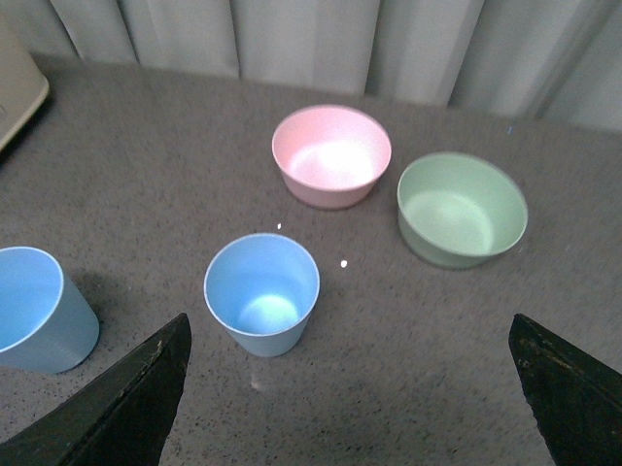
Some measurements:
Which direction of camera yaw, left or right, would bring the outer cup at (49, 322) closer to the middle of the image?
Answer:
left
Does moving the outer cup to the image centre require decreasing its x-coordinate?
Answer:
no
